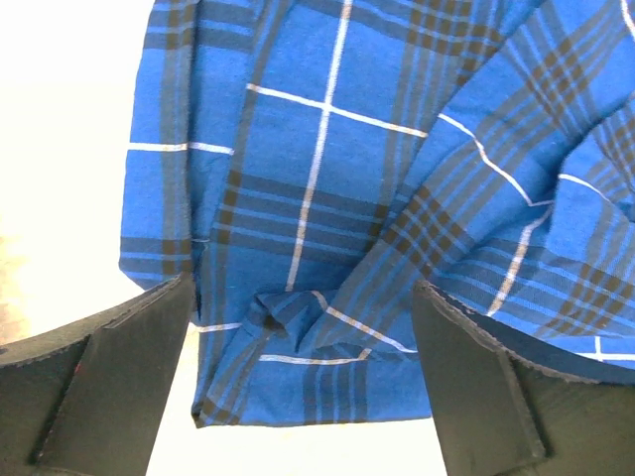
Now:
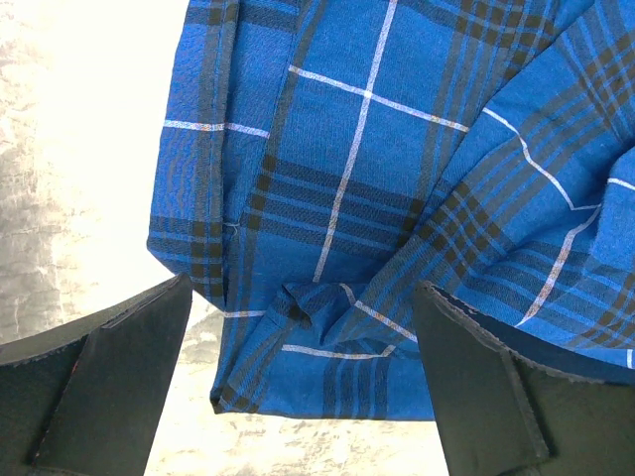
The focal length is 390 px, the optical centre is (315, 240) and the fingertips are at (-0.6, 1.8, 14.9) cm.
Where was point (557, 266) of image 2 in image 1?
[516, 261]
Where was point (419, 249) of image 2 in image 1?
[384, 253]
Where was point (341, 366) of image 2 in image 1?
[320, 372]
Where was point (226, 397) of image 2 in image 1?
[207, 411]
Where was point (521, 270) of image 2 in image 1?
[483, 267]
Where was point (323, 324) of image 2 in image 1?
[298, 332]
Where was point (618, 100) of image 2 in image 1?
[565, 100]
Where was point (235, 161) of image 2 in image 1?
[200, 178]
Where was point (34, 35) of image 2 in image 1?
out of view
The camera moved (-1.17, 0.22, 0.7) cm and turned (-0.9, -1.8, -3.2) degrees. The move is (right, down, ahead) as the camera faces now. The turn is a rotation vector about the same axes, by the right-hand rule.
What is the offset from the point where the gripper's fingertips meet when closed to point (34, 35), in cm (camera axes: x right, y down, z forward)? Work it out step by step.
Match in image 1: out of view, so can't triangulate
Depth ≈ 17.5 cm
Right of the camera ≈ -12.8 cm
Down from the camera ≈ -9.4 cm
Offset = (right, down, depth) − fingertips = (-12.8, -9.4, 17.5) − (-0.6, 1.8, 14.9) = (-12.2, -11.2, 2.6) cm
Between the fingers? no
